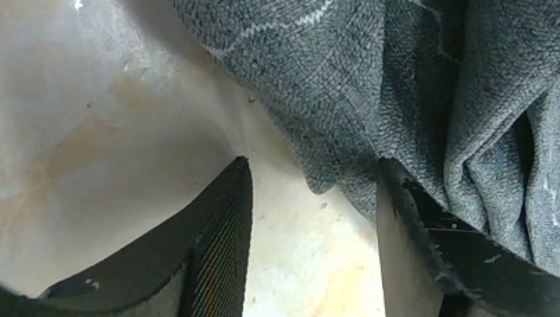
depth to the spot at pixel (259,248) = 6.6 inches
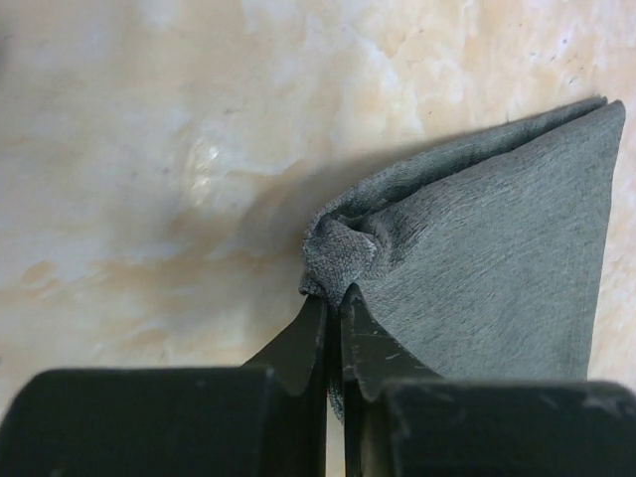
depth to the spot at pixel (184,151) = 4.8 inches
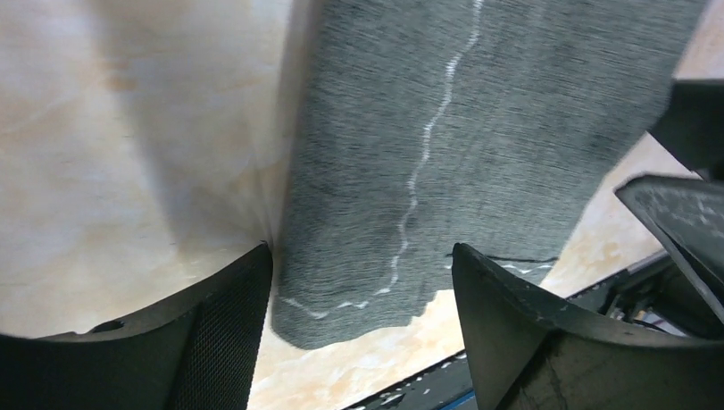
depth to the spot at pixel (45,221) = 4.2 inches
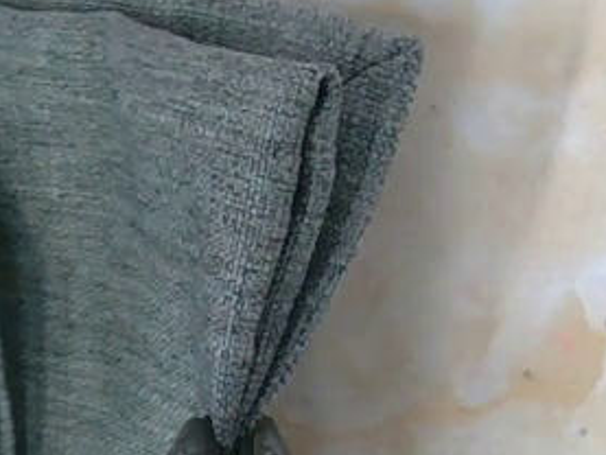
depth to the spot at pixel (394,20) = 6.6 inches
